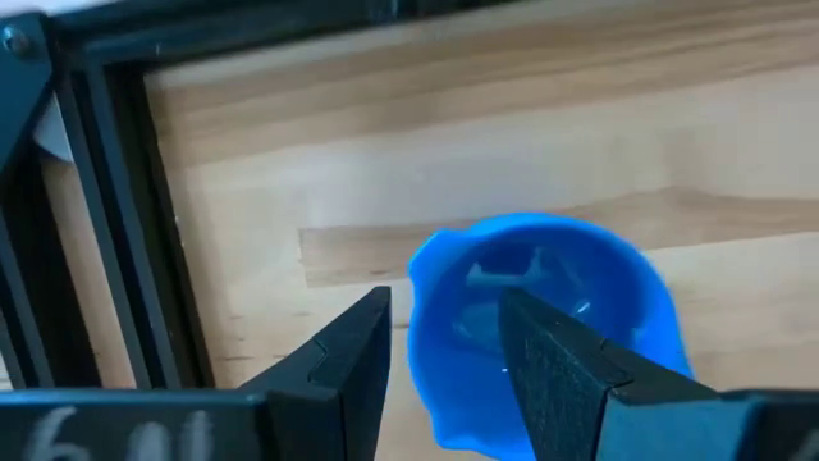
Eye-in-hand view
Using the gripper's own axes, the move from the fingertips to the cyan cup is 1.3 inches to the right, 0.2 inches up and 1.0 inches forward.
